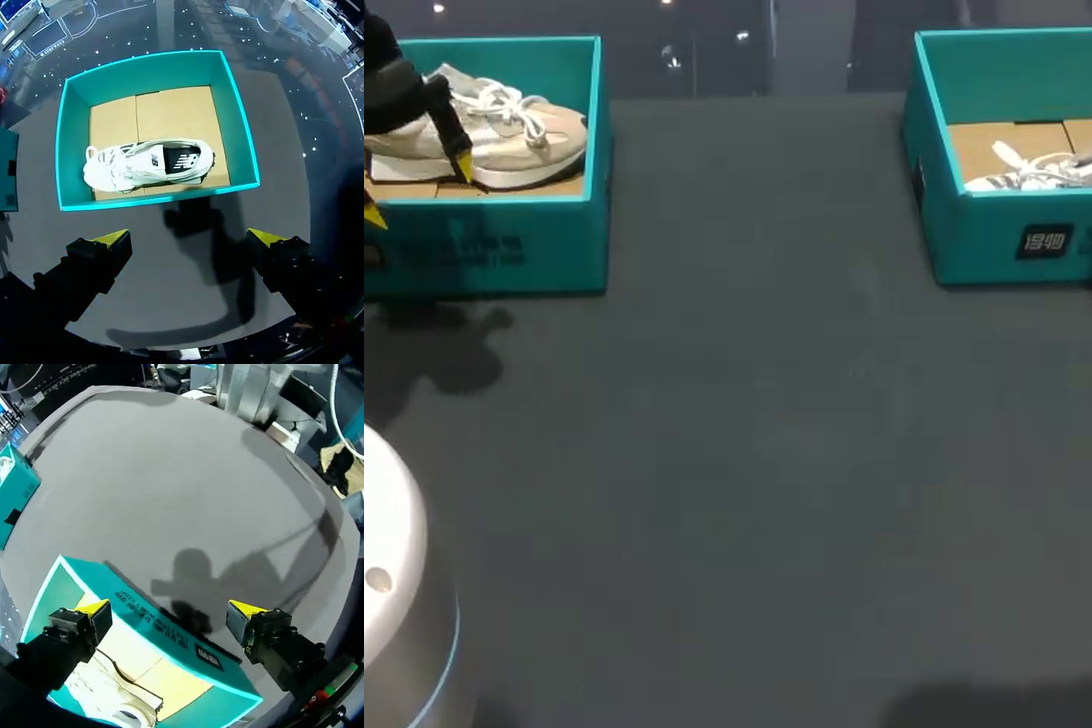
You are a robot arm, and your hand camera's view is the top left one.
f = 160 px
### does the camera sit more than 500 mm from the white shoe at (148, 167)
No

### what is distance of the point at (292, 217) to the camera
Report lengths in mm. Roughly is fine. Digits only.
394

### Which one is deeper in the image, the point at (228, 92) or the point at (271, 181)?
point at (271, 181)

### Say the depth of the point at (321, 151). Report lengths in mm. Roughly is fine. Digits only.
411

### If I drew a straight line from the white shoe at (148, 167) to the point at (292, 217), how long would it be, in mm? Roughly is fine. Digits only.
427

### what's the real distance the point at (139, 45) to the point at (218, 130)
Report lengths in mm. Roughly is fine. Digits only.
428

